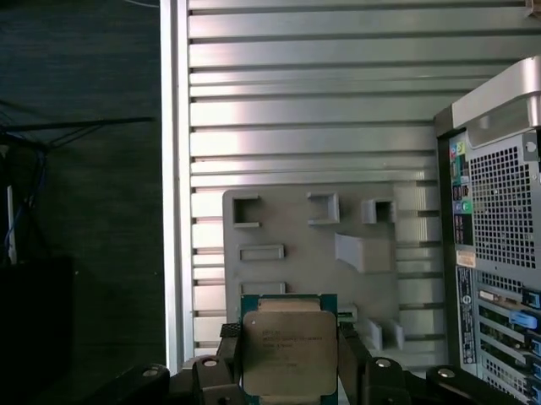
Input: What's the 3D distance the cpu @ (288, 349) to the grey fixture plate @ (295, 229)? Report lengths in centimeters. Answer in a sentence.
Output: The actual distance between the cpu @ (288, 349) and the grey fixture plate @ (295, 229) is close to 27.9 cm.
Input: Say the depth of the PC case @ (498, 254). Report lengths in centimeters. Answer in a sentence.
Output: From the lens, the PC case @ (498, 254) is about 33.5 cm away.
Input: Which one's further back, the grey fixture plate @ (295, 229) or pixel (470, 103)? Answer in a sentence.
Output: Between the grey fixture plate @ (295, 229) and pixel (470, 103), the one lying at greater depth is the grey fixture plate @ (295, 229).
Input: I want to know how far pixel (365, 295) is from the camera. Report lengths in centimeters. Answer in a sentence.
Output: The estimated depth of pixel (365, 295) from the camera is 42.3 cm.
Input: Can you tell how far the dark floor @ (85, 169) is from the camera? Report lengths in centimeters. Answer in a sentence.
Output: The distance from the camera to the dark floor @ (85, 169) comes out to 128.8 cm.
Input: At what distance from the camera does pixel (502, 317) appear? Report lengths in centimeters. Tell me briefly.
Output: Pixel (502, 317) lies at roughly 34.6 cm from the camera.
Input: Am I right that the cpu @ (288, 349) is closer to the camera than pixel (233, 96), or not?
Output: Yes.
